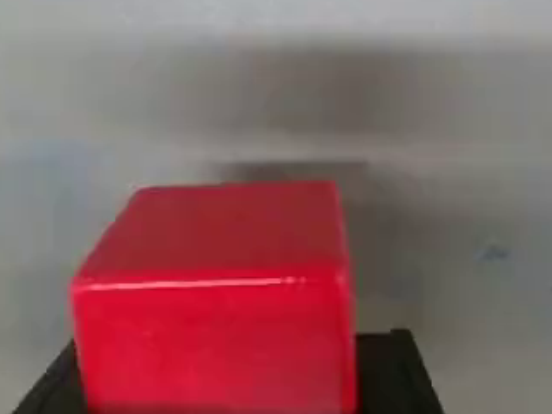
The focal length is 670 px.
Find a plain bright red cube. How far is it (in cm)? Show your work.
Position in the image: (214, 306)
Endpoints: (78, 349), (353, 338)
Span in pixels = √((353 − 78)² + (349 − 338)²) = 275 px
True span ≈ 4.6 cm
Distance from the camera = focal length × true span / span in pixels = 670 × 4.6 / 275 = 11.2 cm
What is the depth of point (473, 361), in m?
0.230
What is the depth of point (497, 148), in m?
0.216
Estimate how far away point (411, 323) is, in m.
0.229
